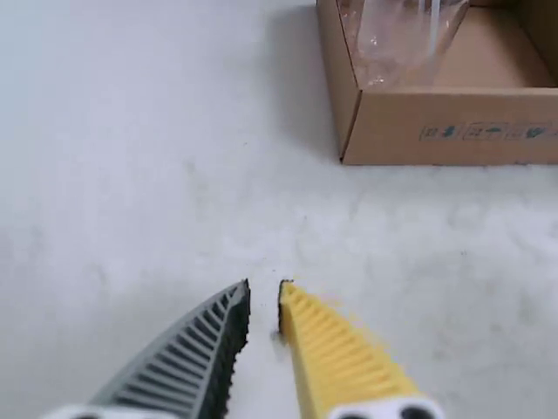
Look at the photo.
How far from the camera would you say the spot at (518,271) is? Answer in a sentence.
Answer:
By my estimate, the spot at (518,271) is 17.9 centimeters from the camera.
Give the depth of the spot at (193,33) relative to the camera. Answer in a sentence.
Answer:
The photo places the spot at (193,33) at a depth of 26.1 centimeters.
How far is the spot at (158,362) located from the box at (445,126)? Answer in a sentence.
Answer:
distance from the spot at (158,362) to the box at (445,126) is roughly 17.1 centimeters
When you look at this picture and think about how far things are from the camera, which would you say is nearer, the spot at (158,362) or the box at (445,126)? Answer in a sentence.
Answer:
For the spot at (158,362) versus the box at (445,126), closer to the camera is the spot at (158,362).
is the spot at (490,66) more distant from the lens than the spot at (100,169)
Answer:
Yes.
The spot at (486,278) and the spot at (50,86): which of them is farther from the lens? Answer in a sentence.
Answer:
From the camera's viewpoint, the farther of the spot at (486,278) and the spot at (50,86) is the spot at (50,86).
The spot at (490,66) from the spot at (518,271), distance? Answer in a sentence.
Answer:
The distance from the spot at (490,66) to the spot at (518,271) is 15.2 centimeters.
